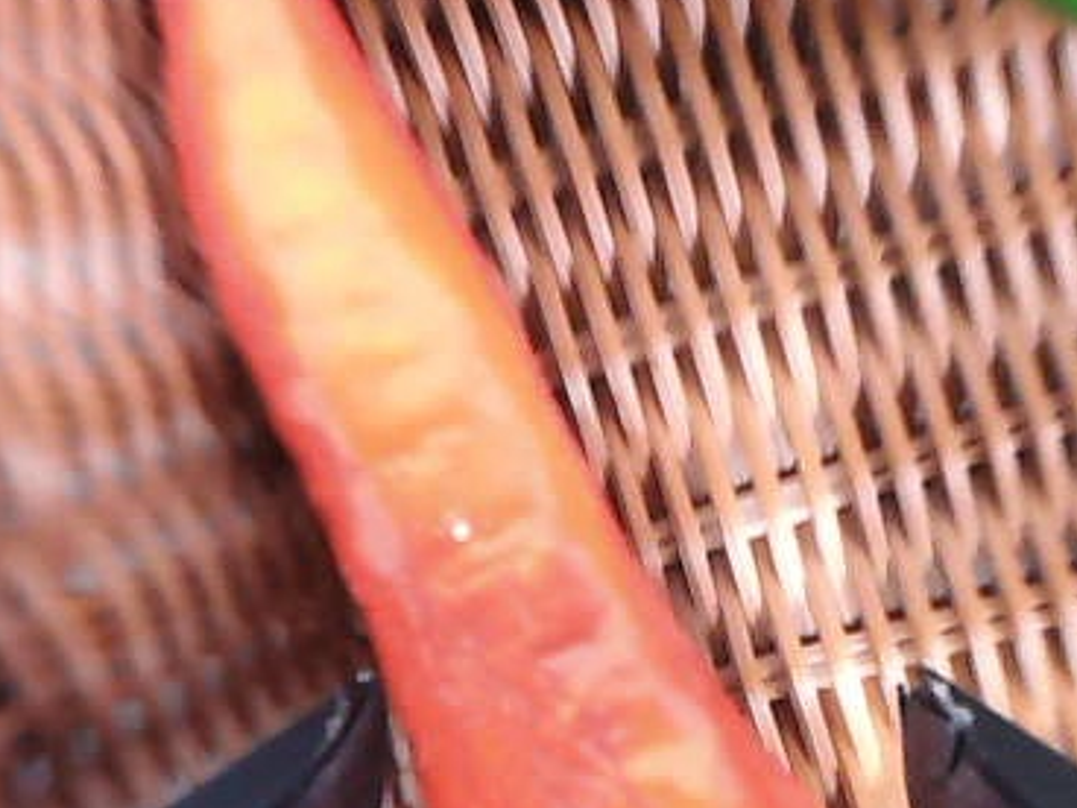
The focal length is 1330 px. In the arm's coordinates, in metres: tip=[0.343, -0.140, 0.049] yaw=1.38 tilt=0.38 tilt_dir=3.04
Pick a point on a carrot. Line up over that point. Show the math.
Carrot: at (478, 625)
Going straight down, the gripper lands at: (647, 718)
Gap right in the image ≈ -0.016 m
Gap up in the image ≈ 0.010 m
Image right, in the arm's axes = (cos(yaw), sin(yaw)) = (cos(1.38), sin(1.38)) = (0.190, 0.982)
Image up, in the arm's axes = (-sin(yaw), cos(yaw)) = (-0.982, 0.190)
Move = gap right · image right + gap up · image up = -0.016 · (0.190, 0.982) + 0.010 · (-0.982, 0.190) = (-0.013, -0.014) m
Target = tip + move = (0.343, -0.140) + (-0.013, -0.014) = (0.330, -0.154) m
Distance to move = √((-0.013)² + (-0.014)²) = 0.019 m
Already lined up (within 0.02 m)? 0.019 < 0.02, so yes
